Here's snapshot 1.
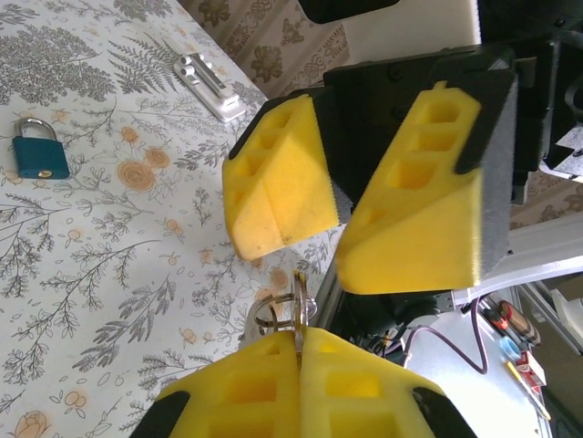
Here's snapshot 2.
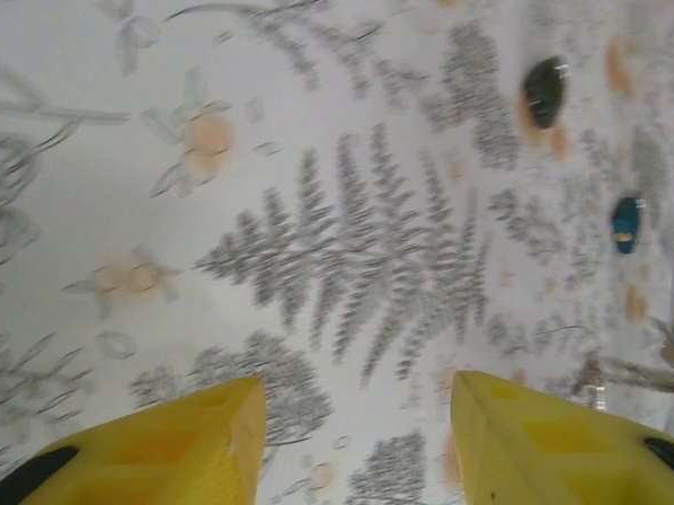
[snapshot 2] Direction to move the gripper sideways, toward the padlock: right.
